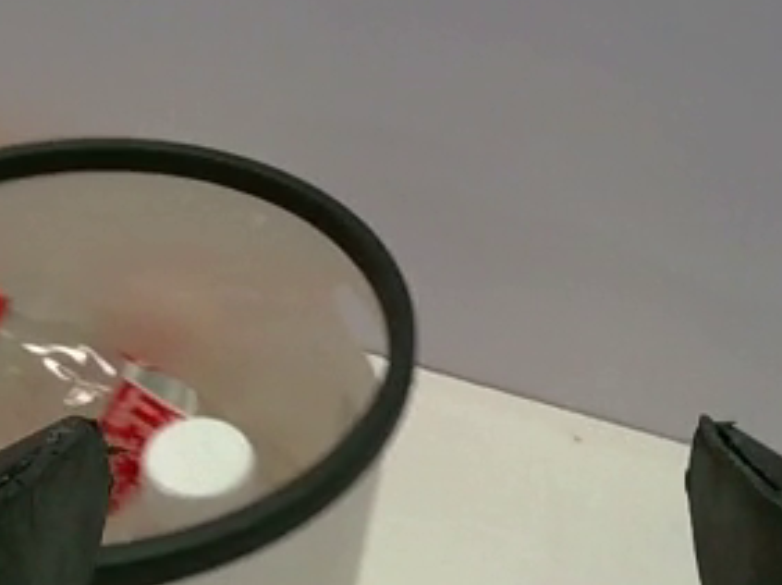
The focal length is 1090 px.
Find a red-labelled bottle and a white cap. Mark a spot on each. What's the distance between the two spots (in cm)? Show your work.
Red-labelled bottle: pixel (42, 372), depth: about 39.4 cm
White cap: pixel (198, 461), depth: about 30.5 cm
Gap in the image plane: about 8.0 cm
Depth gap = 39.4 - 30.5 = 8.9 cm
Straight-line distance = sqrt(gap in the image plane^2 + depth gap^2) = sqrt(8.0^2 + 8.9^2) = 12.0 cm
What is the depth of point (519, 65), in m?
0.548
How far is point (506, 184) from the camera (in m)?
0.590
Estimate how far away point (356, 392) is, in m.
0.366
